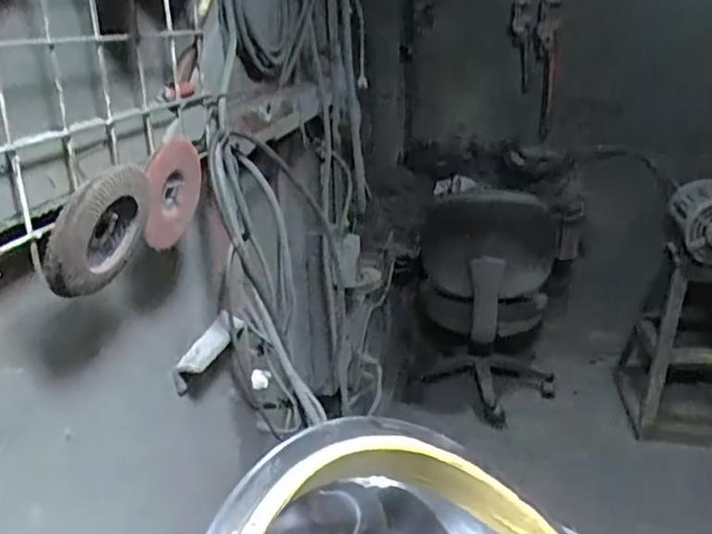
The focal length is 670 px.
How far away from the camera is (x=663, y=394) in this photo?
2.043 meters

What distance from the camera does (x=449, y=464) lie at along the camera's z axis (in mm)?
461

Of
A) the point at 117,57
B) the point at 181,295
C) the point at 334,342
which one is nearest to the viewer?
the point at 117,57

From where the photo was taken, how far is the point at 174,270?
660 mm

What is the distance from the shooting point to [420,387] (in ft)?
7.247

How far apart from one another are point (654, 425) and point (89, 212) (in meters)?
1.914

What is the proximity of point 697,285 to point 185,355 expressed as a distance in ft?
5.323

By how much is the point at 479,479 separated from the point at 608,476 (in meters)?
1.679

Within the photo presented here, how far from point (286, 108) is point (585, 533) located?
3.745 ft

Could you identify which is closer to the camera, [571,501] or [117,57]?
[117,57]

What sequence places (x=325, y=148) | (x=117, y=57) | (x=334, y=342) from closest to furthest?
(x=117, y=57), (x=325, y=148), (x=334, y=342)

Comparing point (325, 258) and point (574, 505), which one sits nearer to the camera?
point (325, 258)

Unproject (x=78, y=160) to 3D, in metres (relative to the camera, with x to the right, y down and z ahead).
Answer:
(-0.195, -0.075, 0.469)

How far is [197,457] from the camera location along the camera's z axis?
767 millimetres

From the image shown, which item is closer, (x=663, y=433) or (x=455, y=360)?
(x=663, y=433)

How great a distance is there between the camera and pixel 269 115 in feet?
3.094

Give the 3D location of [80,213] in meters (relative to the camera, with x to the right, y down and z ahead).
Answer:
(-0.174, -0.034, 0.421)

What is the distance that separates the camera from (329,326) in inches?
54.82

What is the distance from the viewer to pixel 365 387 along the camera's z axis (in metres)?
1.574

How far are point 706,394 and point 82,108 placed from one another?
6.762 feet

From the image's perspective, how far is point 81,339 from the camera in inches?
21.58

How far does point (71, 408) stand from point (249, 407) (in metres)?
0.308

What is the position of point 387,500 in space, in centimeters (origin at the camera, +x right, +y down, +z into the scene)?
(2.3, 17.2, 49.2)
